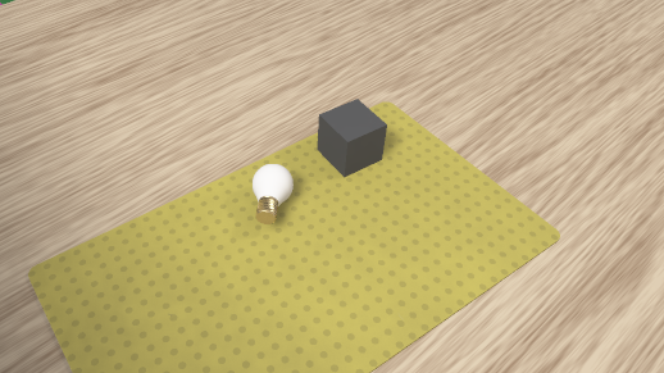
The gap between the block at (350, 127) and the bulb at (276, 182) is 49 mm.
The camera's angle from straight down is 44°.
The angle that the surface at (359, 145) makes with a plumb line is 1°.
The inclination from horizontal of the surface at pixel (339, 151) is 90°.
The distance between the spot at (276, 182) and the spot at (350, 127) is 85 mm.
